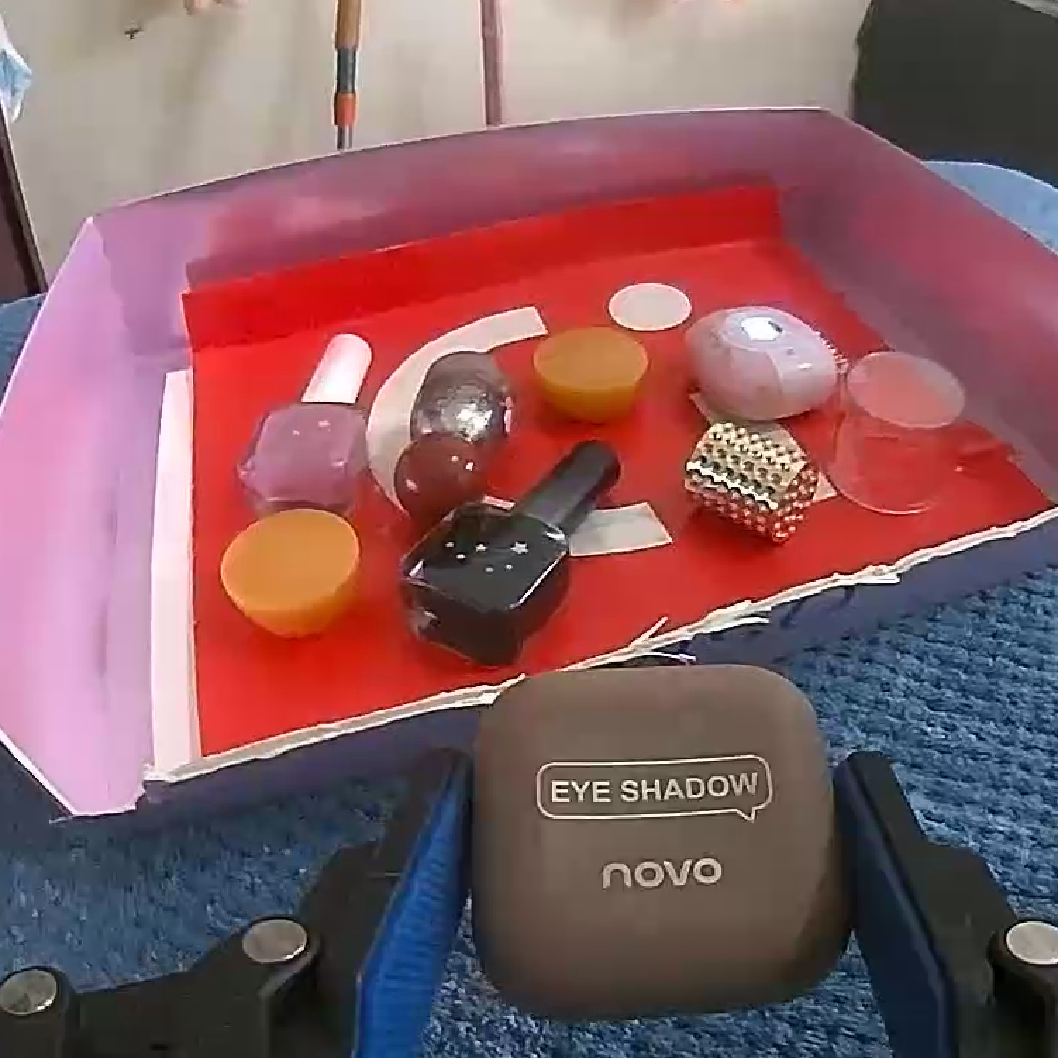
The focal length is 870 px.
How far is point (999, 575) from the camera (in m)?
0.227
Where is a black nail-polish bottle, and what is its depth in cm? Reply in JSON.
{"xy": [495, 561], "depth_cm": 20.4}
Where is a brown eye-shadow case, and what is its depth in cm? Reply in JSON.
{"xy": [651, 836], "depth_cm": 10.1}
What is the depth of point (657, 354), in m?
0.308
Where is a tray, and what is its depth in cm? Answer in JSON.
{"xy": [52, 499], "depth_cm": 19.2}
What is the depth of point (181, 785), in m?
0.142
